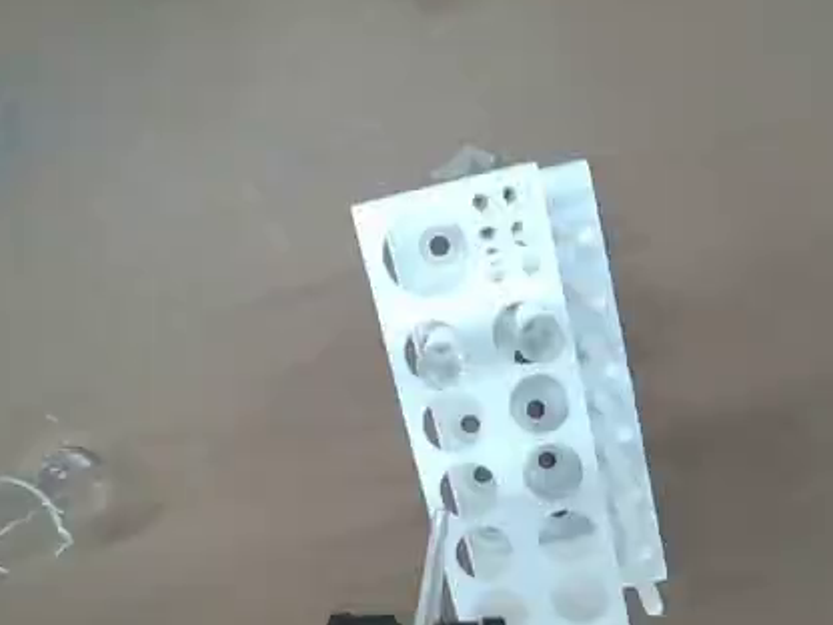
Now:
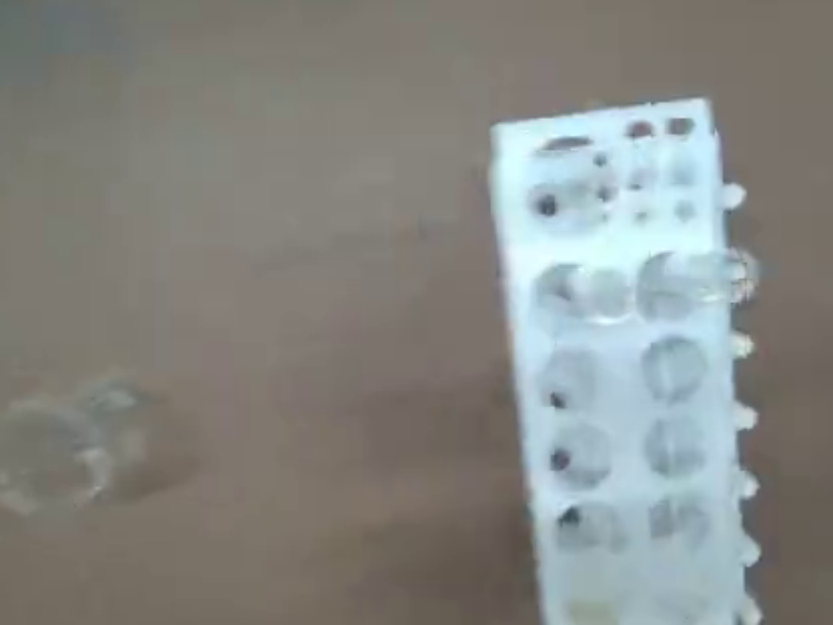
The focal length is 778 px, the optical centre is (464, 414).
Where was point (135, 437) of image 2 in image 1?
[97, 492]
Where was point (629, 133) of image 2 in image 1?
[471, 202]
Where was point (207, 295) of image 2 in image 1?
[143, 359]
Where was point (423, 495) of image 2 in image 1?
[362, 518]
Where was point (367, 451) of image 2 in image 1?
[306, 484]
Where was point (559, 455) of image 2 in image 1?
[448, 489]
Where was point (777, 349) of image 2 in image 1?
[671, 354]
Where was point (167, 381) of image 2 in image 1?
[118, 439]
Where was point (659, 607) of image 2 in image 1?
[557, 612]
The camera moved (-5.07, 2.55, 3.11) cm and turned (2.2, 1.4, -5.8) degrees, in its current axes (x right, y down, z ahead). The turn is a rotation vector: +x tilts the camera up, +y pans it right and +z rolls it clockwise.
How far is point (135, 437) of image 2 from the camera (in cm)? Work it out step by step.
In image 1: (97, 492)
Lens distortion: small
With the camera's turn undone = (97, 492) rotated by (-2.2, -1.4, 5.8) degrees = (64, 484)
Shift in x = 64 - 135 = -71 px
Pixels from centre = 64 - 464 = -400 px
Depth = (focal length · move right - pixels from centre · move ahead) / shift = (778 · (-5.07) - (-400) · 3.11) / (-71) = (-3944.46 - (-1244)) / (-71) = -2700.46 / (-71) = 38.0 cm
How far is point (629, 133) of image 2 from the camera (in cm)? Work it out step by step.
In image 1: (471, 202)
Lens distortion: small
With the camera's turn undone = (471, 202) rotated by (-2.2, -1.4, 5.8) degrees = (472, 235)
Shift in x = 472 - 629 = -157 px
Pixels from centre = 472 - 464 = 8 px
Depth = (focal length · move right - pixels from centre · move ahead) / shift = (778 · (-5.07) - 8 · 3.11) / (-157) = (-3944.46 - 24.88) / (-157) = -3969.34 / (-157) = 25.3 cm
